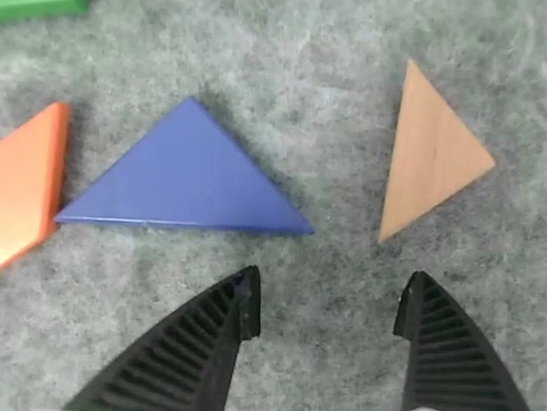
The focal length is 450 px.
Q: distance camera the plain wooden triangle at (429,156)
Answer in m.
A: 0.114m
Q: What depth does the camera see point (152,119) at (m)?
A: 0.122m
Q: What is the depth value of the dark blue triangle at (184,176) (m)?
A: 0.117m
